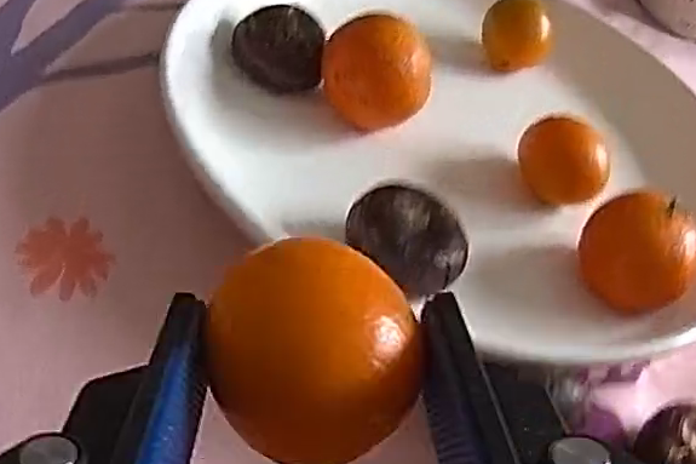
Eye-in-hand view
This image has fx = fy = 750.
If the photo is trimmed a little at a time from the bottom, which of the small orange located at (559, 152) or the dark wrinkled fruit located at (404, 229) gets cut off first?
The dark wrinkled fruit.
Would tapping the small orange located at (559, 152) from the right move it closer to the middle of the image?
Yes.
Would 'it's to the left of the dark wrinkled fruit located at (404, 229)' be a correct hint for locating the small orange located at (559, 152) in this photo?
No.
